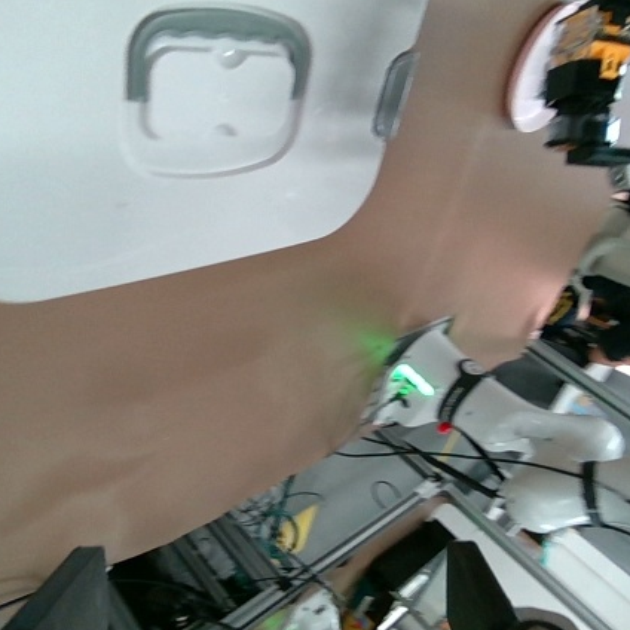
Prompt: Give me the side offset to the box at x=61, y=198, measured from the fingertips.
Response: 123 mm left

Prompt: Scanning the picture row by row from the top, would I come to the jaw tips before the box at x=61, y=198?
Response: no

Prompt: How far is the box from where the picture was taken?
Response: 300 mm

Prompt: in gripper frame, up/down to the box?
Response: 123 mm up

